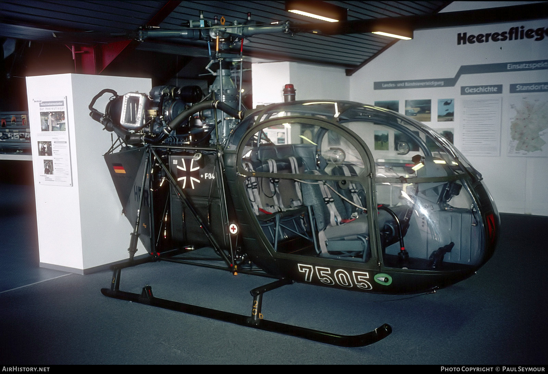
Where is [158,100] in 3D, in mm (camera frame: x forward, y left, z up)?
(4602, 1143, 858)

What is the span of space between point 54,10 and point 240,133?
8.44 feet

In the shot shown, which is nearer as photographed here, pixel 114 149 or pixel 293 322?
pixel 293 322

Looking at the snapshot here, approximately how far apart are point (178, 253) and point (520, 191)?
574 cm

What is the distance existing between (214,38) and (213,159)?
1.01m

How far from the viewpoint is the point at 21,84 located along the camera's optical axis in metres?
11.3

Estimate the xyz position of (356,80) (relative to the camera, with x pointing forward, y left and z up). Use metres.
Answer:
(9.16, -1.62, 2.09)

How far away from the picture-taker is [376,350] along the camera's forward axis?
3.22 meters

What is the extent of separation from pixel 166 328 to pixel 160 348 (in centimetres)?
35

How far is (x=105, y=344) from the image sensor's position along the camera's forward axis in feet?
11.0

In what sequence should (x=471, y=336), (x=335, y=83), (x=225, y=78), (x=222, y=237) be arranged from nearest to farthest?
(x=471, y=336) → (x=222, y=237) → (x=225, y=78) → (x=335, y=83)

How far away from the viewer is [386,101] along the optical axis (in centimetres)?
869

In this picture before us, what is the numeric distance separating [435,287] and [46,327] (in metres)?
2.96

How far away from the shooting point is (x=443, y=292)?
433cm

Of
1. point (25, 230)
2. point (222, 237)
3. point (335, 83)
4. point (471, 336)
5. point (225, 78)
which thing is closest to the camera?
point (471, 336)

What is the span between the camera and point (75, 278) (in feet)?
15.9

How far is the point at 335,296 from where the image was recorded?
426cm

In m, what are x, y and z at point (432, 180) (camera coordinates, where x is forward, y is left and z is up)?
(3.14, -1.07, 0.04)

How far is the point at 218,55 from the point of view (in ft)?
13.1

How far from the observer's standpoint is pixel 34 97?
502 cm

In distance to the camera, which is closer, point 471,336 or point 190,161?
point 471,336

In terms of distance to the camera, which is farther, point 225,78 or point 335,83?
point 335,83

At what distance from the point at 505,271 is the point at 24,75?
952cm
